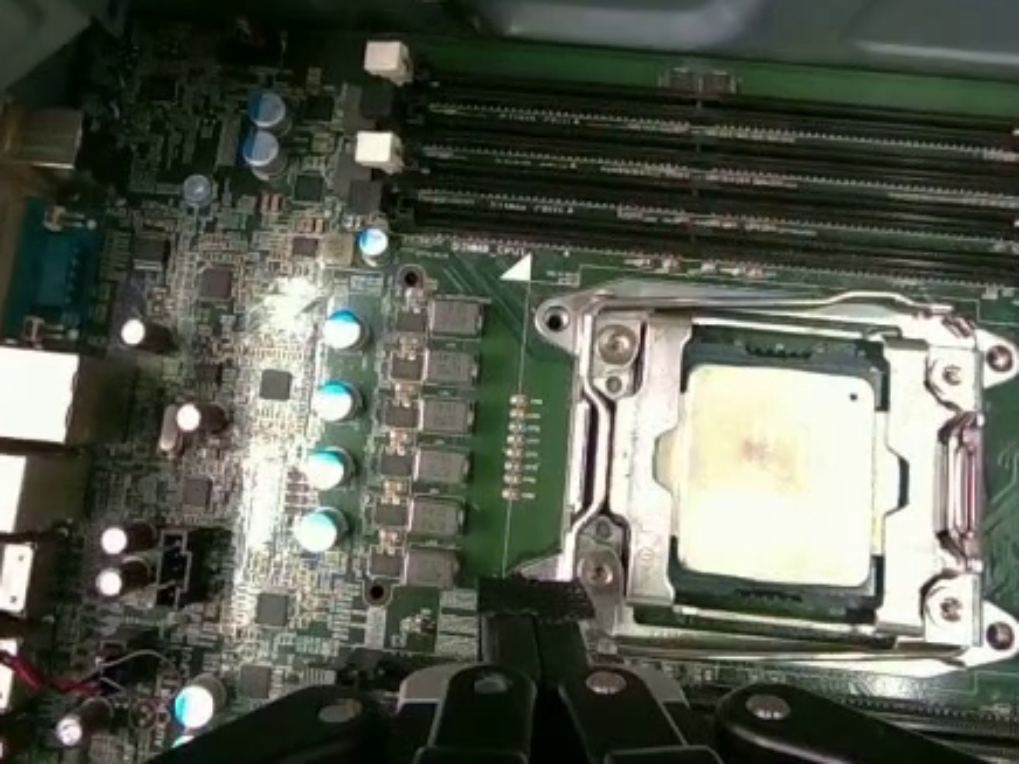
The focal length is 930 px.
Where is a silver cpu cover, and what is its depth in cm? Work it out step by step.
Position in the image: (779, 447)
Opposite edges: (571, 468), (981, 488)
Apparent span = √((981 - 571)² + (488 - 468)²) = 410 px
True span ≈ 8.3 cm
Distance from the camera = focal length · true span / apparent span = 930 · 8.3 / 410 = 18.8 cm
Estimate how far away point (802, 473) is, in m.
0.18
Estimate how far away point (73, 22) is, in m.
0.16
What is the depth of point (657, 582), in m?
0.18
